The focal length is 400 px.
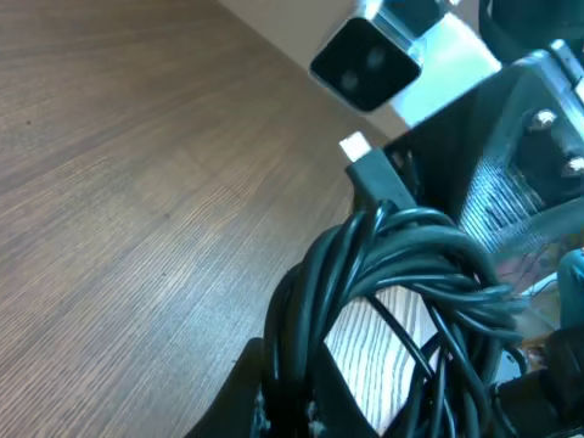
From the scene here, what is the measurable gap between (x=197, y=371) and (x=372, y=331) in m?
0.21

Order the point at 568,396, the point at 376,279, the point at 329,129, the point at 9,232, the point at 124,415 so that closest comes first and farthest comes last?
1. the point at 376,279
2. the point at 124,415
3. the point at 9,232
4. the point at 568,396
5. the point at 329,129

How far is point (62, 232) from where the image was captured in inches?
12.11

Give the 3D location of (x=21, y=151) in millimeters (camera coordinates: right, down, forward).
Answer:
(-231, -58, 332)

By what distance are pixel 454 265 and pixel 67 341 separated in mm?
257

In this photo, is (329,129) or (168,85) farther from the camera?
(329,129)

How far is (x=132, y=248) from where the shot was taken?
33.4 cm

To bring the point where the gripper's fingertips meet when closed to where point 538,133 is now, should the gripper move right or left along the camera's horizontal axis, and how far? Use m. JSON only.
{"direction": "right", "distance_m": 0.086}

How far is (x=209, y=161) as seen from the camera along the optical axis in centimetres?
46.5

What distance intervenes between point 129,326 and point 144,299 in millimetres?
26

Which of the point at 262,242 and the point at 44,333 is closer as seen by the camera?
the point at 44,333

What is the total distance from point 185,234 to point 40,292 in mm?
133

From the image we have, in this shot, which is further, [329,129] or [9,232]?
[329,129]

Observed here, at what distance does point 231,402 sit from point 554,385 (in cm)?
42.6

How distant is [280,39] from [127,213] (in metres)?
0.60

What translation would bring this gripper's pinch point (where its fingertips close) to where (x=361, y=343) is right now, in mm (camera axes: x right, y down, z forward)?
(75, 98, 321)

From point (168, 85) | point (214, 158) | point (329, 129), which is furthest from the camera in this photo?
point (329, 129)

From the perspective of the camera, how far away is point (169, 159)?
0.43 metres

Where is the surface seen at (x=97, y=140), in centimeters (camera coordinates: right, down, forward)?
(-19.2, -7.8, 38.7)

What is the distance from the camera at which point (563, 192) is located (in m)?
0.14

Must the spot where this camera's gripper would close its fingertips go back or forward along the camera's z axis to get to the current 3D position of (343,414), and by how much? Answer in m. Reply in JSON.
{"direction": "back", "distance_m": 0.035}

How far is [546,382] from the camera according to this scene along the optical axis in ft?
1.27

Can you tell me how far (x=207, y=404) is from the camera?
0.944 feet

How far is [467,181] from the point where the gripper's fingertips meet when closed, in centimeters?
9.0

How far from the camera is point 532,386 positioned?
398 mm

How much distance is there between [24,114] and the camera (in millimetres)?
357

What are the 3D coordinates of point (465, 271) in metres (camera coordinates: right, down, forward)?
(0.050, 0.015, 0.113)
